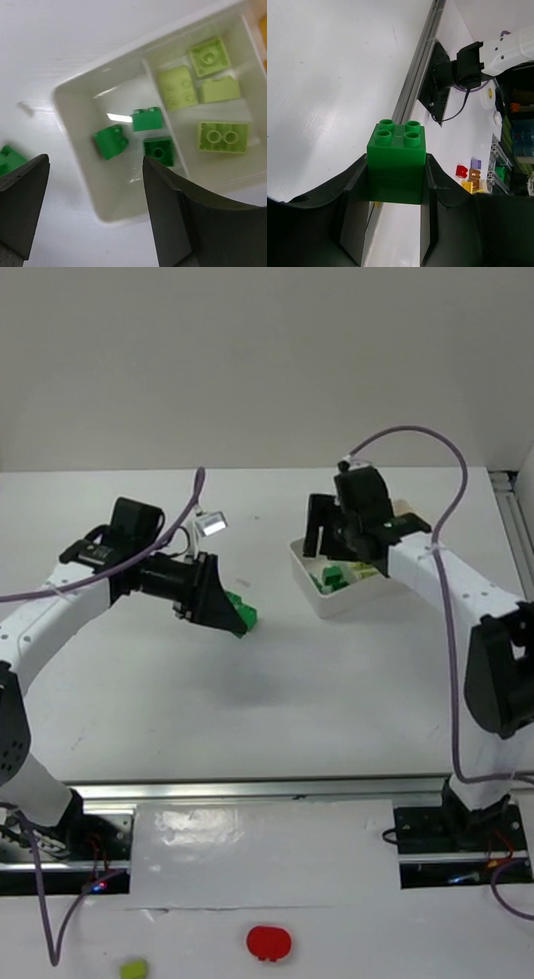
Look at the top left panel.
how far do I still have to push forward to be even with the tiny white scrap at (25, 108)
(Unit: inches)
5.5
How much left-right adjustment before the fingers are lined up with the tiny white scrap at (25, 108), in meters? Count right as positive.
-0.105
